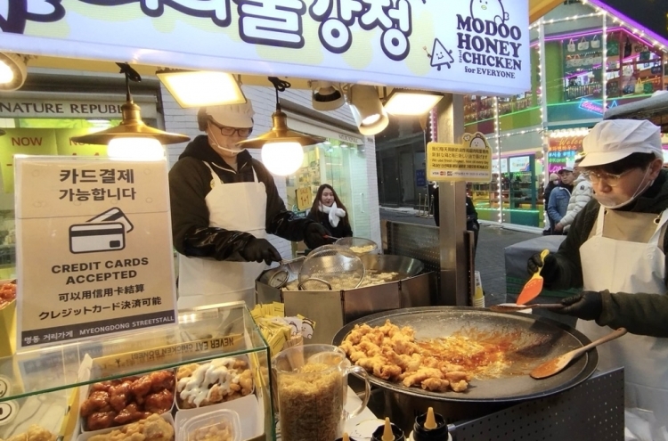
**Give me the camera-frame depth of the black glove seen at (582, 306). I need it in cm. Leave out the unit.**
143.2

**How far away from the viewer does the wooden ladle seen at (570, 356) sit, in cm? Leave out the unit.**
124.7

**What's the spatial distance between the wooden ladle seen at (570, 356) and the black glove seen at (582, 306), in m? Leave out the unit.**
0.247

